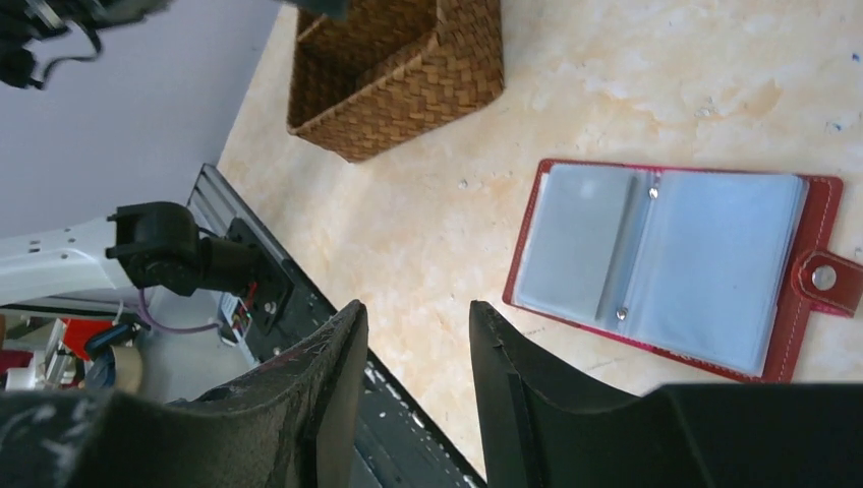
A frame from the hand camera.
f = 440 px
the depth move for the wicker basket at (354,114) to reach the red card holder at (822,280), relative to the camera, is closer
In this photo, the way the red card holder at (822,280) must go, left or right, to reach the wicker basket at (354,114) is left.
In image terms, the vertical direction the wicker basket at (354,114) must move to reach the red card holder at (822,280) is down.
